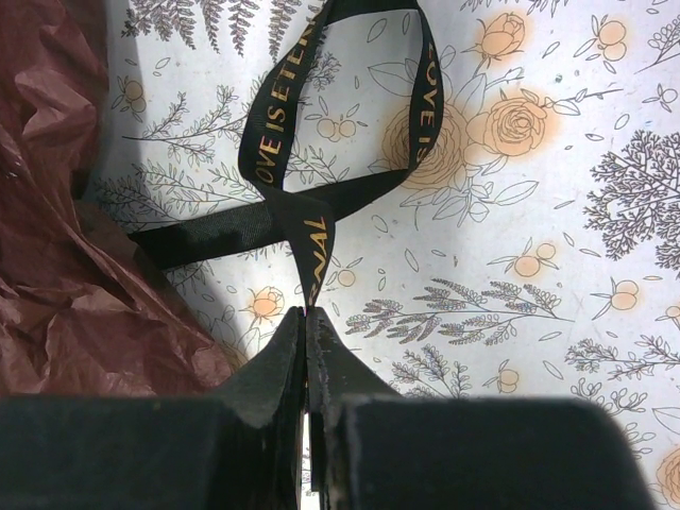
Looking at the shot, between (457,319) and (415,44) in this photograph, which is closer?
(415,44)

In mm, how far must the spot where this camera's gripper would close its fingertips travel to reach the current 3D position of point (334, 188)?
100

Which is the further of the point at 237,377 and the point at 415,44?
the point at 415,44

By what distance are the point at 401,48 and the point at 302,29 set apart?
0.048m

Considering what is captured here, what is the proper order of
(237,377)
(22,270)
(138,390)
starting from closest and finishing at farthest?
1. (237,377)
2. (22,270)
3. (138,390)

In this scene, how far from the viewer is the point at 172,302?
22.0cm

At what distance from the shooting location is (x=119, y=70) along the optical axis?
235 mm

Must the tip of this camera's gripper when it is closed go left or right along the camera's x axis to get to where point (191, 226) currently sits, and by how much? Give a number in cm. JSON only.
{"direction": "left", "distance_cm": 7.1}

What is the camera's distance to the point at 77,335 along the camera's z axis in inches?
8.91

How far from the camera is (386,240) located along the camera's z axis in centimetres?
23.7

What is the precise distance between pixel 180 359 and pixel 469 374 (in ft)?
0.505

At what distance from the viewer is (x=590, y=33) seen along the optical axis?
0.205 metres

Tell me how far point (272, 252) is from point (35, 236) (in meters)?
0.116

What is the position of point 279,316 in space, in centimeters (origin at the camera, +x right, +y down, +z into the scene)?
(-3.4, 3.4, 25.4)

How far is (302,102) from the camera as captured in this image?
227 mm

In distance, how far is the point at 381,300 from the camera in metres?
0.244

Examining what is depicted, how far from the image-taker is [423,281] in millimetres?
239

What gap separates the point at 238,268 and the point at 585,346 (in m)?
0.183

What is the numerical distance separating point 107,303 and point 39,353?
4.4 cm

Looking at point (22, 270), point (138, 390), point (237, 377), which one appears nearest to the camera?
point (237, 377)

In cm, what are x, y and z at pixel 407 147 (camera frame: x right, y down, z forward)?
(3.2, -5.2, 22.5)

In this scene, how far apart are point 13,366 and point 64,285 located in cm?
5.3

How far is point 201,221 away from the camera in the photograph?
0.247 metres

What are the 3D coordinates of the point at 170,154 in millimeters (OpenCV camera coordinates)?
(-91, -54, 241)

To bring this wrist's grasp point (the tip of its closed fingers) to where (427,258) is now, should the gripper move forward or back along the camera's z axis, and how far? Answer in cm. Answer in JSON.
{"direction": "forward", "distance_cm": 8.7}

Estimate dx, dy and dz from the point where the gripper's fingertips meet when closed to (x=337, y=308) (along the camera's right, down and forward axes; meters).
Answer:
(0.009, 0.009, 0.100)

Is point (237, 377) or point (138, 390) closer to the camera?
point (237, 377)
